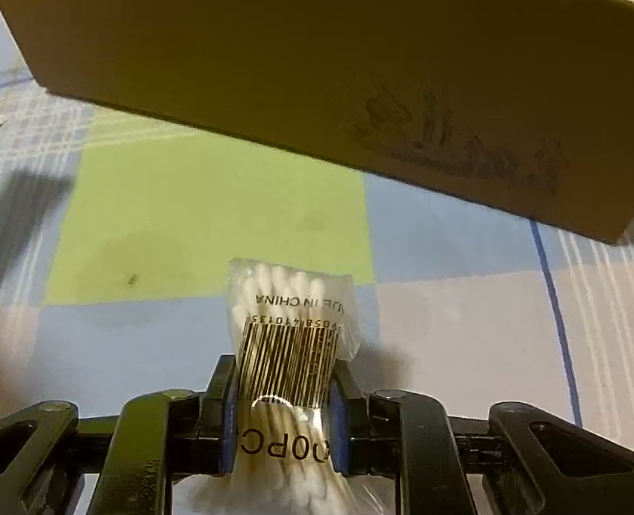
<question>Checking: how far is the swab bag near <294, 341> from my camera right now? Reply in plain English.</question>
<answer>The range from the camera to the swab bag near <294, 341> is 13.2 cm.</answer>
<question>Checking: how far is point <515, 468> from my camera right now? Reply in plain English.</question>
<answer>The range from the camera to point <515, 468> is 7.5 cm.</answer>
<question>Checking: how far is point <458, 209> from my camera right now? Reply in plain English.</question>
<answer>The range from the camera to point <458, 209> is 24.1 cm.</answer>
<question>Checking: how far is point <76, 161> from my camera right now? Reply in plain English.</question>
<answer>The range from the camera to point <76, 161> is 27.4 cm.</answer>
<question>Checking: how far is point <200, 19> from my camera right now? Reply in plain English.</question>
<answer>The range from the camera to point <200, 19> is 21.1 cm.</answer>
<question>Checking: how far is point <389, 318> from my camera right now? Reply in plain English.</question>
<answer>The range from the camera to point <389, 318> is 21.5 cm.</answer>
